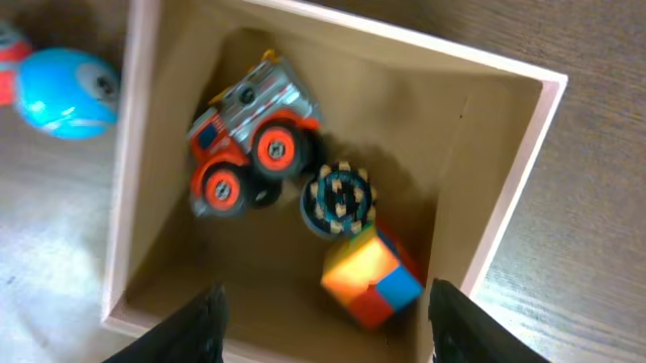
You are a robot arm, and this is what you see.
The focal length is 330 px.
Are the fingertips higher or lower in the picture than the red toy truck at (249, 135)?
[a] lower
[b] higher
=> [a] lower
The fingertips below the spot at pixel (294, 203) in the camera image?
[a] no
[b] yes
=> [b] yes
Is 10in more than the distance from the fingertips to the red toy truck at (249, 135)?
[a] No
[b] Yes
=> [b] Yes
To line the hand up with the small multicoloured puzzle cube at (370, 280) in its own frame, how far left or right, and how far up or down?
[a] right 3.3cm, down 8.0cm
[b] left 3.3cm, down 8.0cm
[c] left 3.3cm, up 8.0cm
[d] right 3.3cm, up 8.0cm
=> [a] right 3.3cm, down 8.0cm
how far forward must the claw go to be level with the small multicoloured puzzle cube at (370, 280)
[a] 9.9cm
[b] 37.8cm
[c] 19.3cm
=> [a] 9.9cm
